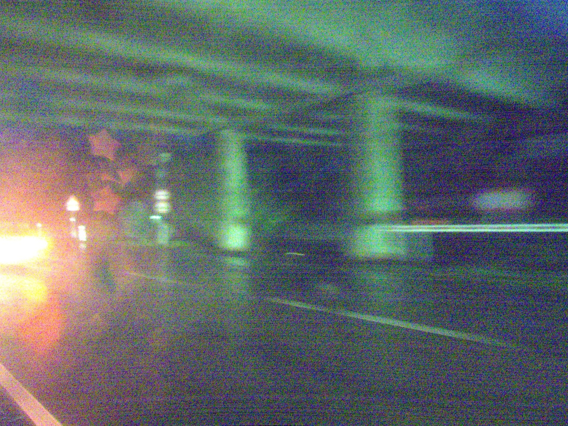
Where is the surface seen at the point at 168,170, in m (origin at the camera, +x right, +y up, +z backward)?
(-11.84, 4.17, -35.64)

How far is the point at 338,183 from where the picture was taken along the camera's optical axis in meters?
23.4

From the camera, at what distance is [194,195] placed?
25.4 meters

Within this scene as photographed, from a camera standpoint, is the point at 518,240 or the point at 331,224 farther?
the point at 331,224

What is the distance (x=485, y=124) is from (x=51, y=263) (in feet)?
64.3

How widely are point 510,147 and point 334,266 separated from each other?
46.5ft

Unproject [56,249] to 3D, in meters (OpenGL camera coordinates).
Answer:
(-6.05, -0.93, -9.16)

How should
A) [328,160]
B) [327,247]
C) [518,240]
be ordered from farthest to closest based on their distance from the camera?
[328,160] → [327,247] → [518,240]

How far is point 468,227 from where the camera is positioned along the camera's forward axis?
9.08 m

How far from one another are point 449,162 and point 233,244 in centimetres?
1340

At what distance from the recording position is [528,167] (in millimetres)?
16670

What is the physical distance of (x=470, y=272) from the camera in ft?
27.7

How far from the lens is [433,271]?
9061 mm

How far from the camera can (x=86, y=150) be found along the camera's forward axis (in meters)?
38.2

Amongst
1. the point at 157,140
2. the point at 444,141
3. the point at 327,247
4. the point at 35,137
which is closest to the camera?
the point at 327,247

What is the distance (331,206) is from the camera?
21.2 meters

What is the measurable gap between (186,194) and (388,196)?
2070cm

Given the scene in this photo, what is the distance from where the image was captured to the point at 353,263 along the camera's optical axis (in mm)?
10941

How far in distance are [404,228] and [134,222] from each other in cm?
2194

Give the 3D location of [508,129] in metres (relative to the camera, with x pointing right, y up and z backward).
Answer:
(11.65, 4.24, -18.98)

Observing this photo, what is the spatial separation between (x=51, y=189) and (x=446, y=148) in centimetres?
3667

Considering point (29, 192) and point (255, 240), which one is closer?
point (255, 240)

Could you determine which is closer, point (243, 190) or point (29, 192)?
point (243, 190)
